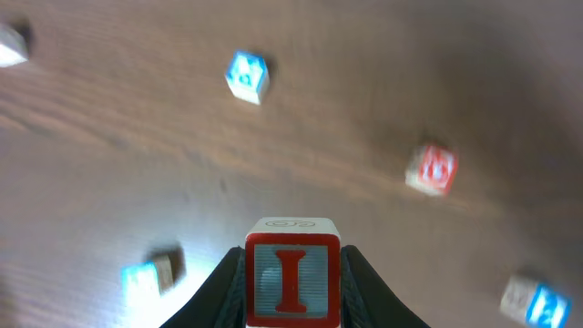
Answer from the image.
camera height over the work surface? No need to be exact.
approximately 292 mm
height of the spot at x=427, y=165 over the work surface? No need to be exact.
approximately 30 mm
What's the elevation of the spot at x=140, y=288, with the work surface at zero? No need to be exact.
approximately 28 mm
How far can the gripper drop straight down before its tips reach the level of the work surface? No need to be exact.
approximately 193 mm
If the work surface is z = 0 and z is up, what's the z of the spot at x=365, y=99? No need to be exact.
approximately 0 mm
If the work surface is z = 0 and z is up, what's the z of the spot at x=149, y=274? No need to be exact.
approximately 28 mm
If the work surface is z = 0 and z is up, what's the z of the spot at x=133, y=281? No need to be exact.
approximately 28 mm
